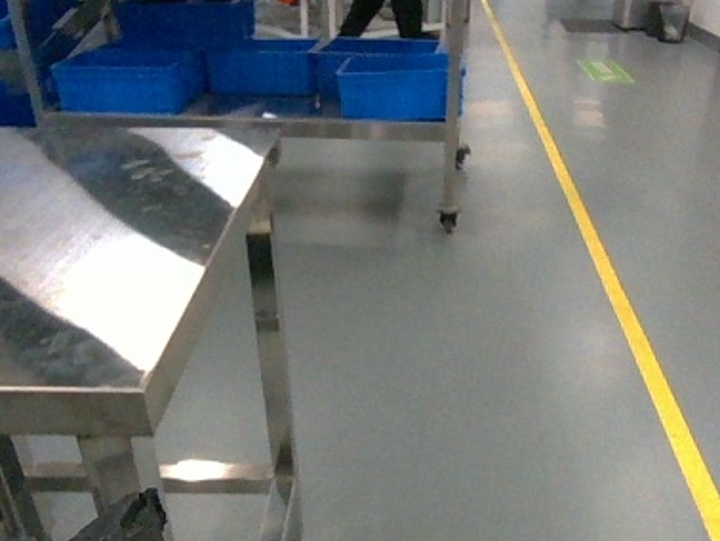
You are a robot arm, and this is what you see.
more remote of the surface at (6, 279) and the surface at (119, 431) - the surface at (6, 279)
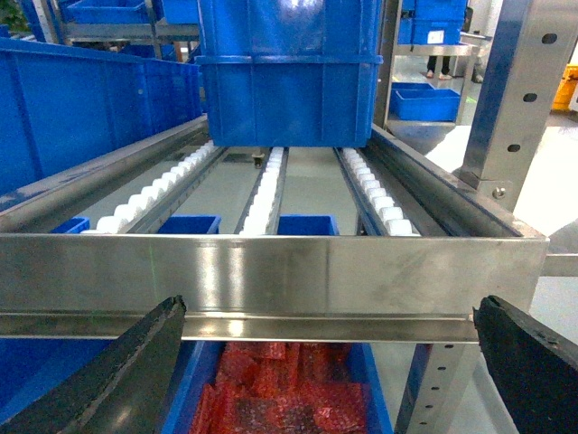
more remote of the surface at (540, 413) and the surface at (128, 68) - the surface at (128, 68)
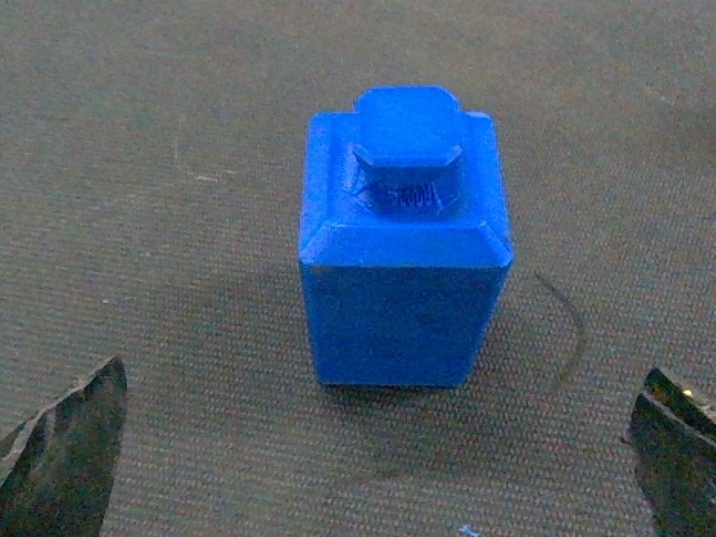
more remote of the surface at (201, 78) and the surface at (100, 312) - the surface at (201, 78)
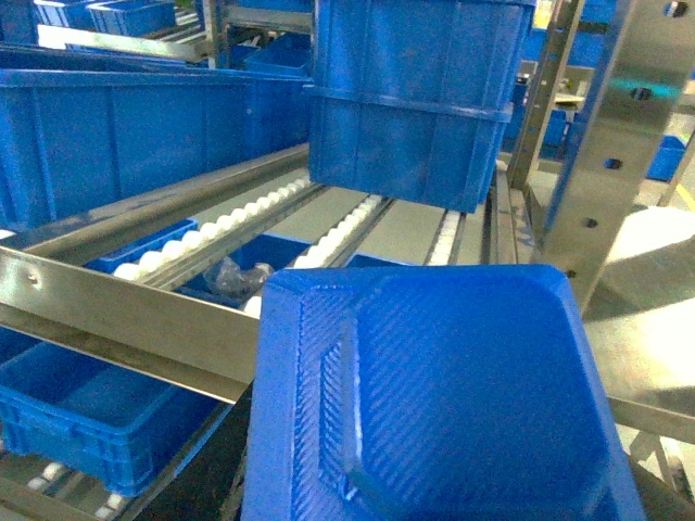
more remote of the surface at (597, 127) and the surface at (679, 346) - the surface at (679, 346)
